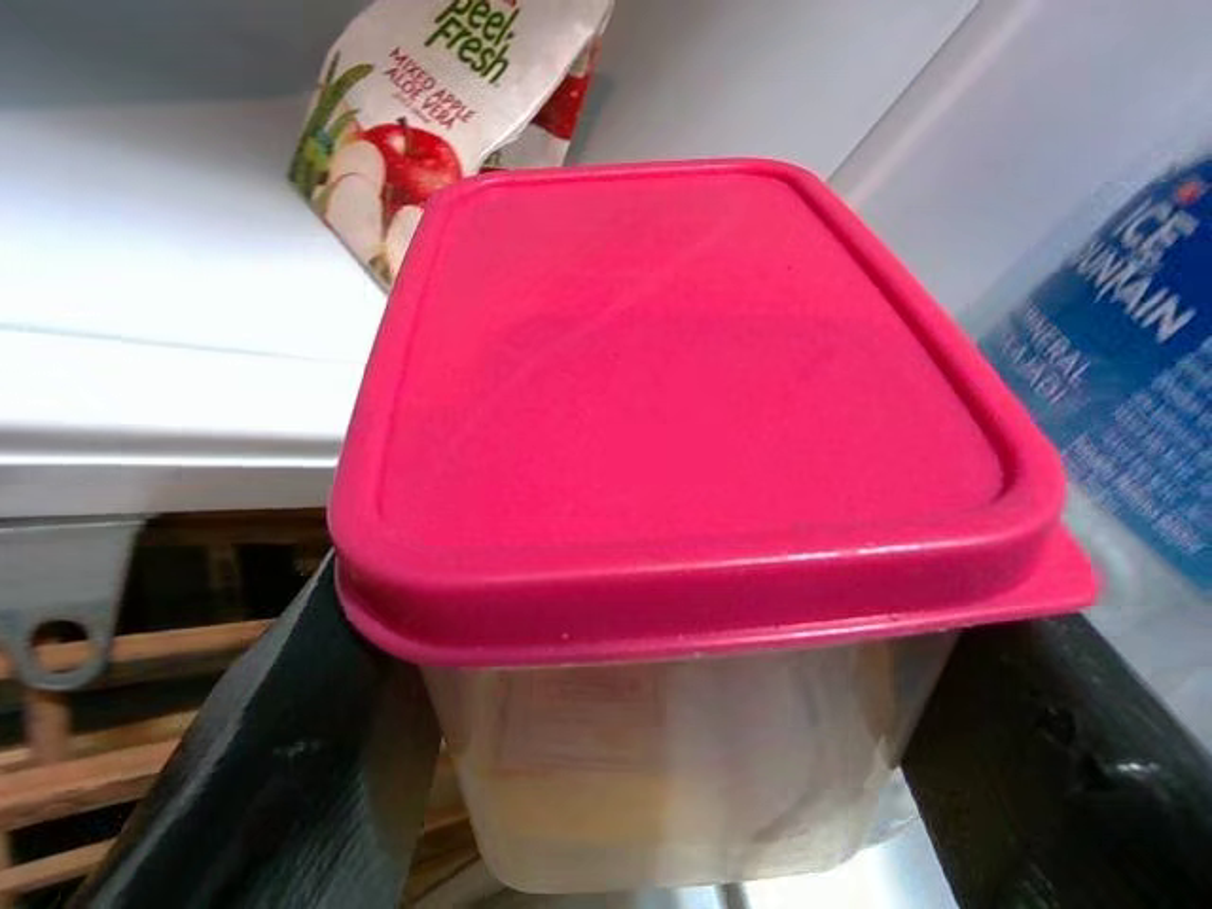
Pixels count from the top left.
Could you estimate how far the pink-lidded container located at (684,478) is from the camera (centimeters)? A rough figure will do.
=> 6cm
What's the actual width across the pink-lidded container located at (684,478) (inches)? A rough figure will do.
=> 2in
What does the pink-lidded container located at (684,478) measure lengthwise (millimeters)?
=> 101mm
